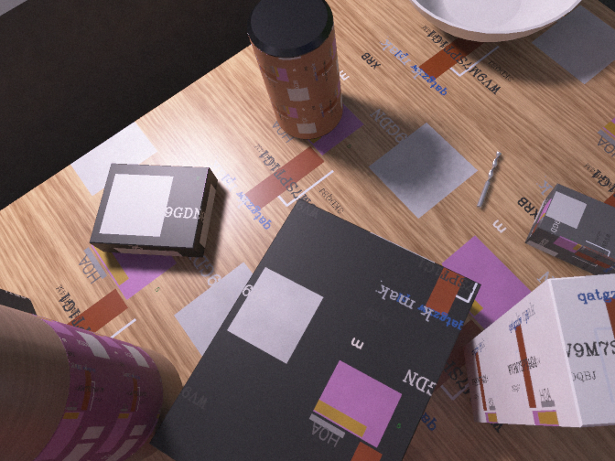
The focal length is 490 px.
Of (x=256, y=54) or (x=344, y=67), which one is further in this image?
(x=344, y=67)

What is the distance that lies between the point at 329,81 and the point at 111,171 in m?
0.212

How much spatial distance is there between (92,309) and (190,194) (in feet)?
0.425

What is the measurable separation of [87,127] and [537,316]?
511mm

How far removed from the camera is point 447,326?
0.333 meters

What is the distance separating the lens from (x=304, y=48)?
0.358m

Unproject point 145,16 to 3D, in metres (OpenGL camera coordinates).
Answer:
(-0.159, 0.212, -0.496)

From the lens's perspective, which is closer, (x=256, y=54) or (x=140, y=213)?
(x=256, y=54)

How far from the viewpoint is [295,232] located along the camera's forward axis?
374 mm

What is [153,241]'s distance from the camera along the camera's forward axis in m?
0.423

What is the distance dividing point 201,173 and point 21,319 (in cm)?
22.1

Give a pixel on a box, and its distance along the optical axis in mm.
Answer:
(155,210), 434 mm

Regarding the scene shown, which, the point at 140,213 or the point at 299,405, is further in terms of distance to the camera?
the point at 140,213

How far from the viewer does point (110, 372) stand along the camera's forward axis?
0.976 ft

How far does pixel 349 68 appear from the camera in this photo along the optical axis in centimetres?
49.4

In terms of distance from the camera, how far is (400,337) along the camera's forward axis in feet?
1.099

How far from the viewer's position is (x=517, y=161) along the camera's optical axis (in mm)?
434

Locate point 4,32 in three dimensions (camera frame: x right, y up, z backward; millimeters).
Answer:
(-252, 166, -430)
